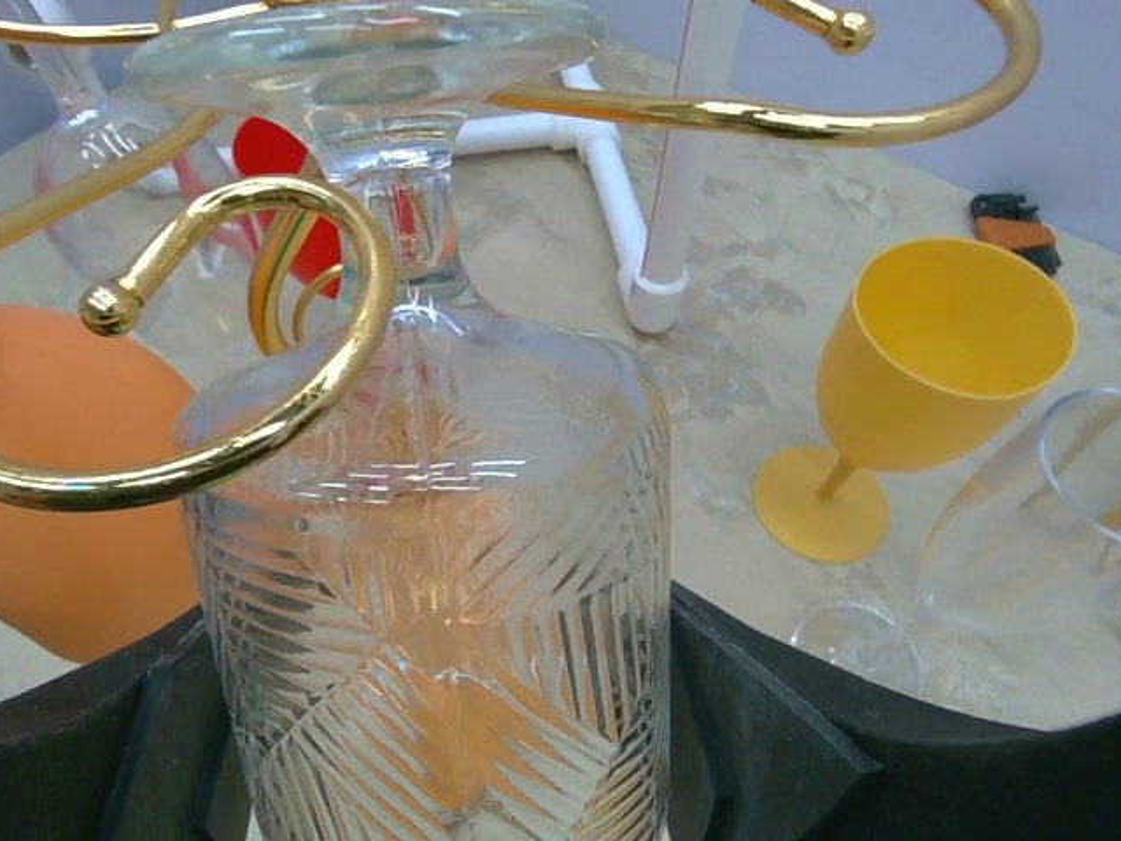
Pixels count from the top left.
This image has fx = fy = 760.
<question>Before I go further, how long is the yellow goblet?</question>
<answer>18 cm</answer>
<question>How wide is the yellow goblet, so I know how far to open the claw?</question>
<answer>7 cm</answer>
